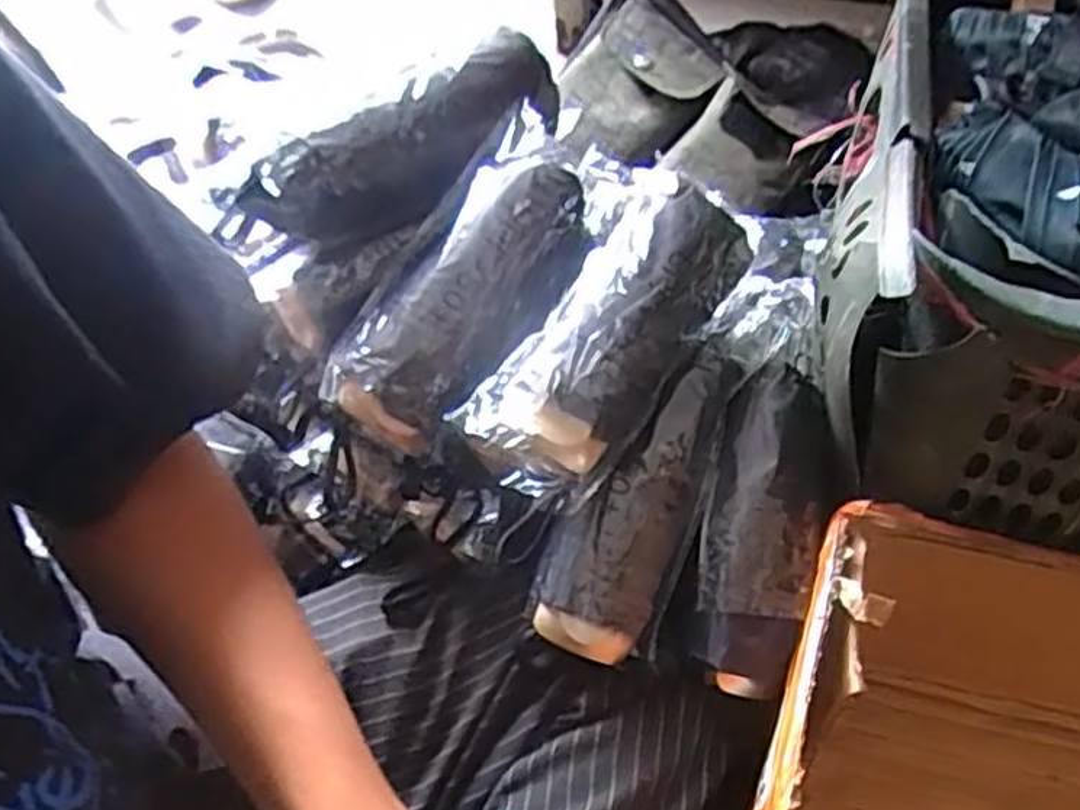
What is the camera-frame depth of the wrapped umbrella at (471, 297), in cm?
48.4
